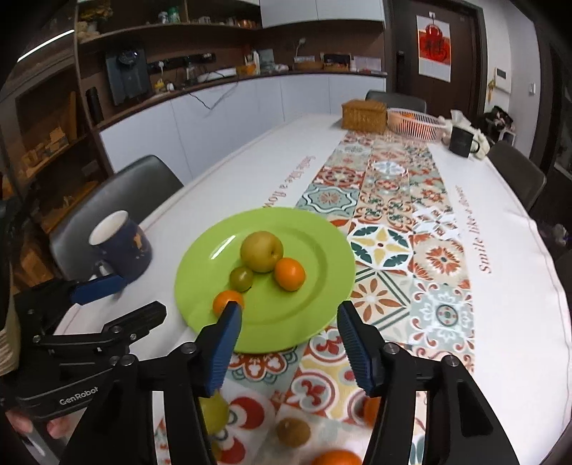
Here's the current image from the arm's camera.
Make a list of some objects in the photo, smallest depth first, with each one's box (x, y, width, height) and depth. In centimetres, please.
1. orange fruit: [363, 397, 18, 31], 13.1 cm
2. small green fruit: [199, 391, 30, 45], 13.2 cm
3. orange fruit: [212, 290, 33, 27], 20.8 cm
4. green plate: [175, 207, 180, 146], 21.8 cm
5. orange fruit: [274, 258, 32, 34], 23.1 cm
6. small green fruit: [229, 266, 25, 26], 23.8 cm
7. black mug: [89, 210, 63, 74], 24.4 cm
8. black mug: [449, 126, 31, 31], 50.9 cm
9. pink plastic basket: [387, 108, 58, 34], 61.6 cm
10. brown wicker basket: [342, 99, 45, 34], 63.5 cm
11. black chair: [365, 90, 61, 23], 92.2 cm
12. brown wicker basket: [294, 61, 30, 10], 142.4 cm

